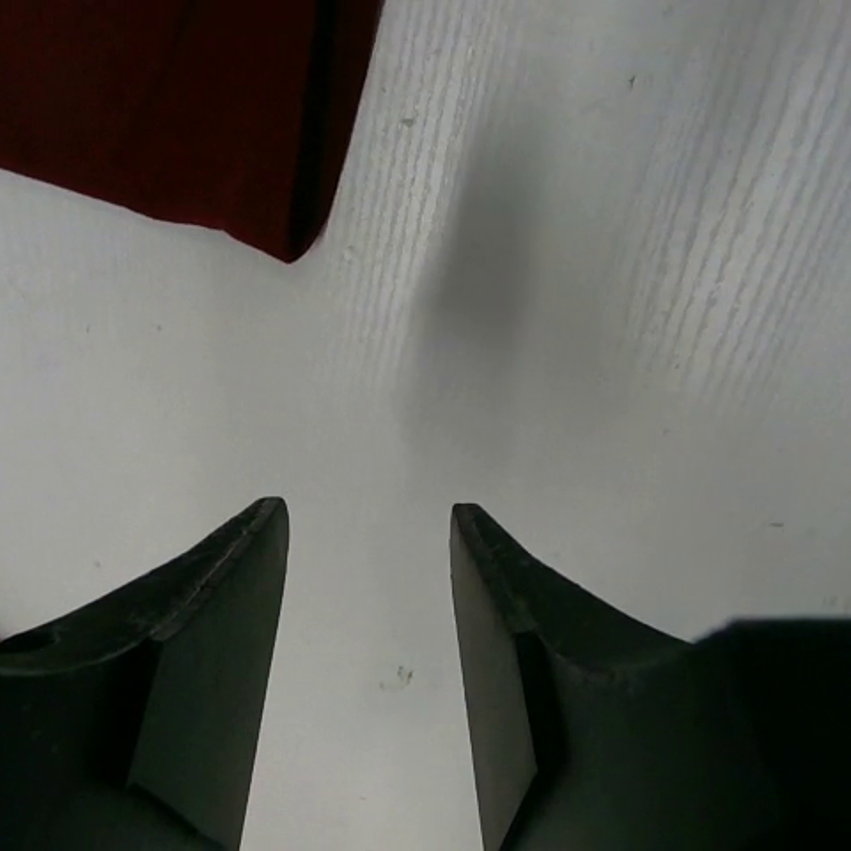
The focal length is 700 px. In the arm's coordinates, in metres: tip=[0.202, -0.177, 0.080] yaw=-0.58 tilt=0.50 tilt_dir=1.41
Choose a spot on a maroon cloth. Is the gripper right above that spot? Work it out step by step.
Maroon cloth: pixel (178, 110)
Spot straight below the gripper: (426, 400)
Error right in the image ≈ -0.066 m
Error up in the image ≈ 0.080 m
Image right, in the arm's axes = (cos(yaw), sin(yaw)) = (cos(-0.58), sin(-0.58)) = (0.836, -0.548)
Image up, in the arm's axes = (-sin(yaw), cos(yaw)) = (0.548, 0.836)
Move = error right × image right + error up × image up = -0.066 × (0.836, -0.548) + 0.080 × (0.548, 0.836) = (-0.011, 0.103) m
Target = tip + move = (0.202, -0.177) + (-0.011, 0.103) = (0.191, -0.074) m
Distance to move = √((-0.011)² + 0.103²) = 0.104 m
Lined up (within 0.02 m)? 0.104 ≥ 0.02, so no
